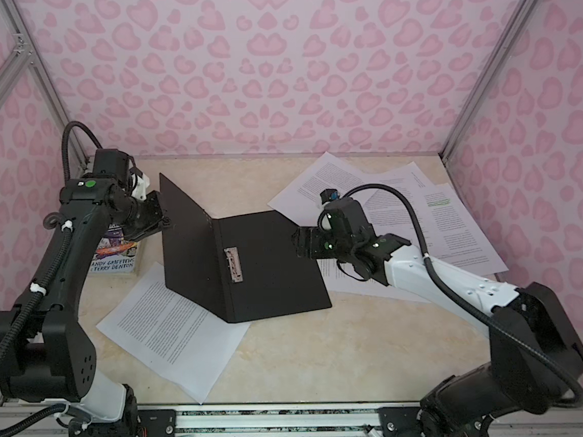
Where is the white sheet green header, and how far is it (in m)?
(461, 240), 1.030 m
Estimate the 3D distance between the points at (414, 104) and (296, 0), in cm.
47.7
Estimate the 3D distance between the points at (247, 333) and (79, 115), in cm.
79.3
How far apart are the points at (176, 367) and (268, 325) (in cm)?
22.5
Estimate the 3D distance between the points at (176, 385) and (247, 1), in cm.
88.1
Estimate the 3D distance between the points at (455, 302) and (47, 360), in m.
0.482
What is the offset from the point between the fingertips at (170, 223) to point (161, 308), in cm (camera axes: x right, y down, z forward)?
-3.7, 21.0, 7.8
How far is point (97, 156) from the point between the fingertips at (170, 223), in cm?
23.7
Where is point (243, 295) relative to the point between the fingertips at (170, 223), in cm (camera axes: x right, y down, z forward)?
16.0, 18.0, 8.8
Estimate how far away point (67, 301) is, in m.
0.453
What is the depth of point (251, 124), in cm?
117.7
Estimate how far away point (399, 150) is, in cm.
126.0
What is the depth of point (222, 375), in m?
0.815
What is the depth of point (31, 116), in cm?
100.8
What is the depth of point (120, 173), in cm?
68.1
